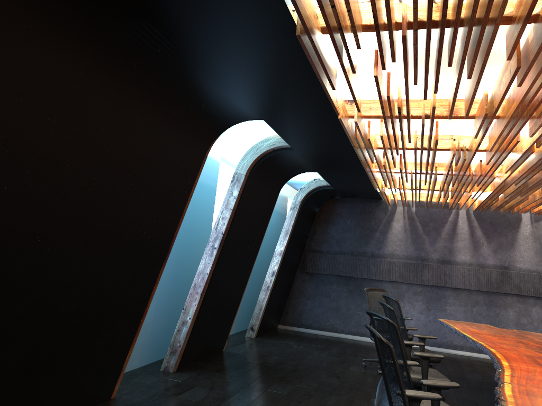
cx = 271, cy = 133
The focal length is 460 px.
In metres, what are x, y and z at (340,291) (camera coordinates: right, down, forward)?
(1.56, 3.55, 10.42)

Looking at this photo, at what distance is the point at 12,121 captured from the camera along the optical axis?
286 centimetres

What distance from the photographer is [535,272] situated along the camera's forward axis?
944 cm

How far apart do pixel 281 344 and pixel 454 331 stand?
11.2ft

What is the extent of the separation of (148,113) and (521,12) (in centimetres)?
291

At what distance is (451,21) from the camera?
2.79m

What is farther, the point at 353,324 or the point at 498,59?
the point at 353,324

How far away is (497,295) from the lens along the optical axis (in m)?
9.52

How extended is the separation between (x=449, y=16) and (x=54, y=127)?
267cm

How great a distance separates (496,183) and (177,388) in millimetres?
5265

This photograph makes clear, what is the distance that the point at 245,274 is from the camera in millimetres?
7545

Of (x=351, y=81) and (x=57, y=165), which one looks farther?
(x=351, y=81)

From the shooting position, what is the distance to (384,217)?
10.6 m

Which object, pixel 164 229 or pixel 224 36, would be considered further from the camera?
pixel 164 229

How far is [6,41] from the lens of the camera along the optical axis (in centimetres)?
267

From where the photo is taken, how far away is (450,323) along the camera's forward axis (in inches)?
292

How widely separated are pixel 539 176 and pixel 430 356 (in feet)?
10.2

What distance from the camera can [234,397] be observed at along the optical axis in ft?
17.3

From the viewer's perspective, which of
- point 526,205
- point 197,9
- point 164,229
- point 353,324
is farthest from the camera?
point 353,324

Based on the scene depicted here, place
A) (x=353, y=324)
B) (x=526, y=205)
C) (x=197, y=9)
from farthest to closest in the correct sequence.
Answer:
(x=353, y=324) > (x=526, y=205) > (x=197, y=9)

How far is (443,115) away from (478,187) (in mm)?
3489

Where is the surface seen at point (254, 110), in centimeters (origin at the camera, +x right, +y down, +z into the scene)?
(-17, -24, 481)

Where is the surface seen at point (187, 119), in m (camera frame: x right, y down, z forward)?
(-0.83, -0.14, 4.58)
